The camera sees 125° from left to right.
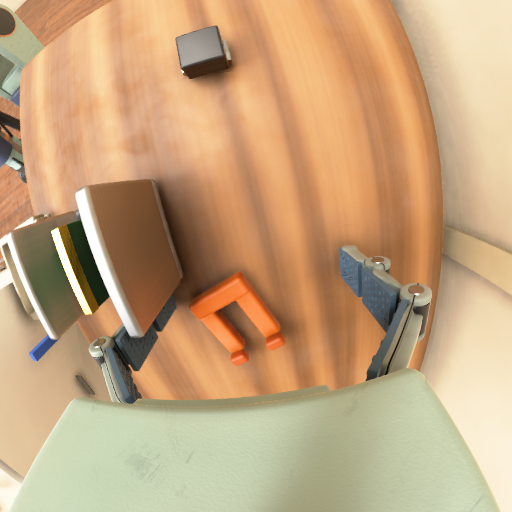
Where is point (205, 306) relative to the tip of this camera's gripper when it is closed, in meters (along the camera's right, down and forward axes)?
(-0.036, 0.019, 0.003)

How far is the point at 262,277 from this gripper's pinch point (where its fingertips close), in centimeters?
1.3

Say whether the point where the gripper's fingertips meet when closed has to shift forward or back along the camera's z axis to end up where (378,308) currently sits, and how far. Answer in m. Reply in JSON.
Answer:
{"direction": "back", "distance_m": 0.062}

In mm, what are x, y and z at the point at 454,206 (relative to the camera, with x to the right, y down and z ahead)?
(191, -48, 166)

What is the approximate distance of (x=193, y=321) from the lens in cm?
19.5

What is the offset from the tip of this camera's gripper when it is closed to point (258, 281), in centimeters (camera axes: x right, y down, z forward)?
(0.4, 0.1, 1.2)

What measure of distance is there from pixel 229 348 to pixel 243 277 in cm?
6.7

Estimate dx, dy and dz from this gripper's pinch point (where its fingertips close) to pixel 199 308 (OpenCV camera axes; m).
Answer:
(-0.041, 0.021, 0.004)

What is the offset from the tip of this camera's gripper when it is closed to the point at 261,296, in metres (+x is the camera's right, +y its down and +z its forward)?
(0.007, 0.013, 0.016)

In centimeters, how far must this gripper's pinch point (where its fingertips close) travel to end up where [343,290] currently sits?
7.6

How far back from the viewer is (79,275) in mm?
112

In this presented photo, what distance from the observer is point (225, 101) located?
5.40 inches

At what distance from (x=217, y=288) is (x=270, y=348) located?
64 mm

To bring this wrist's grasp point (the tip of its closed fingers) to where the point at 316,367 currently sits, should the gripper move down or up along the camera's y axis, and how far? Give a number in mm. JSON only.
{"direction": "down", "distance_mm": 93}

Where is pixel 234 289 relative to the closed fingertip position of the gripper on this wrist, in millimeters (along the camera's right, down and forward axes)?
(-13, 5, -2)

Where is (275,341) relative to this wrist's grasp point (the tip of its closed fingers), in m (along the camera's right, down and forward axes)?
(0.018, 0.047, 0.005)

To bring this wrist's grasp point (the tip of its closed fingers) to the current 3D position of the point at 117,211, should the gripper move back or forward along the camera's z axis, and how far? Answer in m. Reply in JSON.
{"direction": "back", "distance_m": 0.066}

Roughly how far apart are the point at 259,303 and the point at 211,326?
0.04m

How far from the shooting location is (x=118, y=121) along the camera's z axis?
0.458 feet

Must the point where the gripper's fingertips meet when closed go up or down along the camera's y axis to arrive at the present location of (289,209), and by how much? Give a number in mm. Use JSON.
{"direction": "up", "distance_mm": 52}
